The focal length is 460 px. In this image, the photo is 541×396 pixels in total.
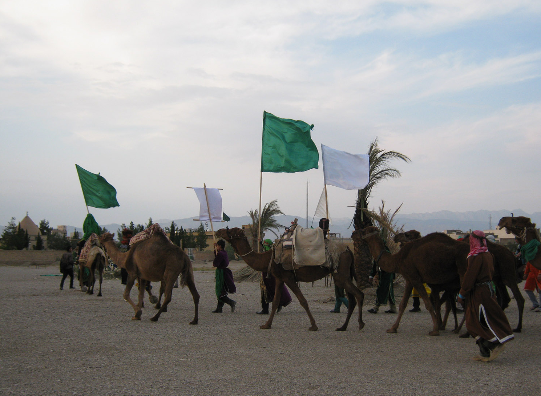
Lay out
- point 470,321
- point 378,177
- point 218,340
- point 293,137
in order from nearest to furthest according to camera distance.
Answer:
point 470,321, point 218,340, point 293,137, point 378,177

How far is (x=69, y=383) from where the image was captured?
5.43m

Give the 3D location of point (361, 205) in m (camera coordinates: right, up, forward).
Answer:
(3.38, -0.26, 16.88)

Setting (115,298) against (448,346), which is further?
(115,298)

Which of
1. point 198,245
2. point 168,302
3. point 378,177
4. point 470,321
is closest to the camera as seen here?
point 470,321

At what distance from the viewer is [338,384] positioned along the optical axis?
5397mm

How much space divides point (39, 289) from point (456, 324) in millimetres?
16057

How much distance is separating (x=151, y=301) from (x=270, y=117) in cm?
622

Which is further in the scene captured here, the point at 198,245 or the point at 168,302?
the point at 198,245

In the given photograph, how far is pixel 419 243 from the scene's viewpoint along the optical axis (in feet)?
29.5

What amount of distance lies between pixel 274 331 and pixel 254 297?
269 inches

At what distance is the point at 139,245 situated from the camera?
11.3 meters

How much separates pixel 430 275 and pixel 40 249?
2332 inches

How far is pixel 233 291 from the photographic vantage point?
11.9 m

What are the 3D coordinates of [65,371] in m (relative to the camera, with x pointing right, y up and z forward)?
(-2.68, -2.27, 5.99)

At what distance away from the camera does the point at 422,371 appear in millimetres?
5957

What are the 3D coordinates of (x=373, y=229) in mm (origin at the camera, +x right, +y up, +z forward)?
(2159, -668, 9574)

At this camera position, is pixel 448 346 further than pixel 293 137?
No

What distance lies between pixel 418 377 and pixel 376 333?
315cm

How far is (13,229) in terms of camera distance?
65.5m

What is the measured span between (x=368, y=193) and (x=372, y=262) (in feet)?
9.10

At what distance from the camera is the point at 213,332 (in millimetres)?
8924

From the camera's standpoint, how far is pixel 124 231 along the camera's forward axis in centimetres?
1334
